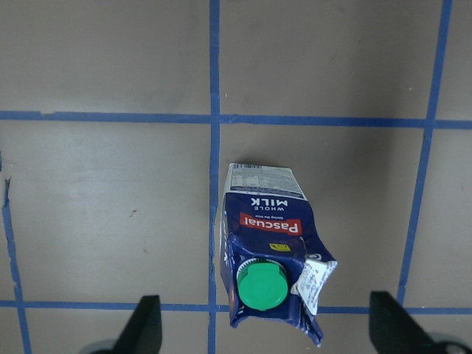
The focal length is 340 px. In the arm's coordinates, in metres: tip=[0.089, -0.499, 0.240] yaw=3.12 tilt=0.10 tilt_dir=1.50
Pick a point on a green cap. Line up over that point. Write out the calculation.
Green cap: pixel (262, 287)
Spot straight below the gripper: (258, 258)
Gap right in the picture ≈ 0.003 m
Gap up in the picture ≈ -0.019 m
Picture right, in the arm's axes = (cos(yaw), sin(yaw)) = (cos(3.12), sin(3.12)) = (-1.000, 0.022)
Picture up, in the arm's axes = (-sin(yaw), cos(yaw)) = (-0.022, -1.000)
Move = gap right * picture right + gap up * picture up = 0.003 * (-1.000, 0.022) + (-0.019) * (-0.022, -1.000) = (-0.003, 0.019) m
Target = tip + move = (0.089, -0.499) + (-0.003, 0.019) = (0.086, -0.480) m
Length of the move = sqrt((-0.003)^2 + 0.019^2) = 0.019 m
Lined up before the move (within 0.02 m)? 0.019 < 0.02, so yes
